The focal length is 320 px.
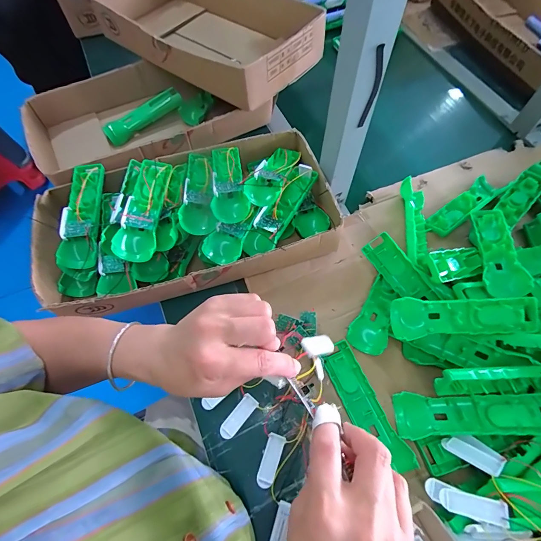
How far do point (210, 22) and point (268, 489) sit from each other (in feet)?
2.952

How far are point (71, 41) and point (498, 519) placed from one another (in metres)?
1.272

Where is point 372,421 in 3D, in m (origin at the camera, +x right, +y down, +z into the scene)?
(0.126, 0.186, 0.395)

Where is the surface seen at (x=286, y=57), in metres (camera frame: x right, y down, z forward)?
(0.028, -0.365, 0.548)

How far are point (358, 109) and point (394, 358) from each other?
0.322 meters

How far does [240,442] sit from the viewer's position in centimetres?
40.3

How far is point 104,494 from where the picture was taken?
20.3cm

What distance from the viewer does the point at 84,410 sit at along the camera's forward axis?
0.248 meters

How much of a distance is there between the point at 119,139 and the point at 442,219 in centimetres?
61.8

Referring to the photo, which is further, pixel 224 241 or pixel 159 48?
pixel 159 48

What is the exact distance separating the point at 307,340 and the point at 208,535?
0.642ft

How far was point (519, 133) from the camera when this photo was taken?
64.1 cm

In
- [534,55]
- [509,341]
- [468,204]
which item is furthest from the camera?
[534,55]

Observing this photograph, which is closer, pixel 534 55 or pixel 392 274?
pixel 392 274

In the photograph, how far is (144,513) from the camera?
0.219 m

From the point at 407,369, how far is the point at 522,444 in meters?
0.136

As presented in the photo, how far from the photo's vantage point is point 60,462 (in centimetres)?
20.7

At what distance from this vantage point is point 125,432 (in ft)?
0.835

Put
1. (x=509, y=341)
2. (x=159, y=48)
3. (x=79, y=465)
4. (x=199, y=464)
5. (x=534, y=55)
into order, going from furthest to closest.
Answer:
1. (x=534, y=55)
2. (x=159, y=48)
3. (x=509, y=341)
4. (x=199, y=464)
5. (x=79, y=465)

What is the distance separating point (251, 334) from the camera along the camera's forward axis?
8.53 inches

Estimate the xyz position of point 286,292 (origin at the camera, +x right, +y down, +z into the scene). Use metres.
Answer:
(0.024, 0.033, 0.488)

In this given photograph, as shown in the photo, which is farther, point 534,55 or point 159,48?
point 534,55

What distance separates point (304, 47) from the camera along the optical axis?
568mm
